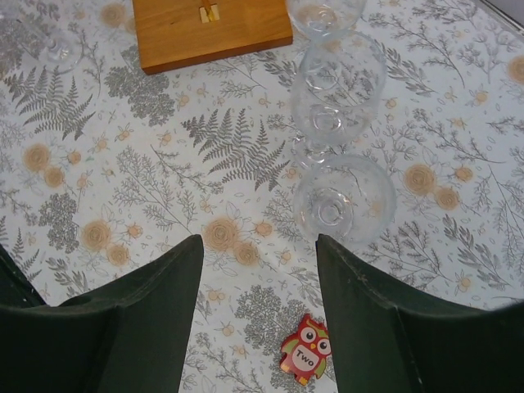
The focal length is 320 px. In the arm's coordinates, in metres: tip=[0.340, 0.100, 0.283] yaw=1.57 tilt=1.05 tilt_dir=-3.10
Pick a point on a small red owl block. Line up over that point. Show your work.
Small red owl block: at (306, 348)
Where the gripper would land: (276, 250)
Gap right in the picture ≈ 0.036 m
Gap up in the picture ≈ -0.113 m
Picture right, in the arm's axes = (cos(yaw), sin(yaw)) = (cos(1.57), sin(1.57)) = (0.001, 1.000)
Picture up, in the arm's axes = (-sin(yaw), cos(yaw)) = (-1.000, 0.001)
Move = gap right × picture right + gap up × picture up = 0.036 × (0.001, 1.000) + (-0.113) × (-1.000, 0.001) = (0.113, 0.036) m
Goal = tip + move = (0.340, 0.100) + (0.113, 0.036) = (0.453, 0.136) m
Distance to move = √(0.113² + 0.036²) = 0.119 m
Lined up before moving (within 0.02 m)? 0.119 ≥ 0.02, so no
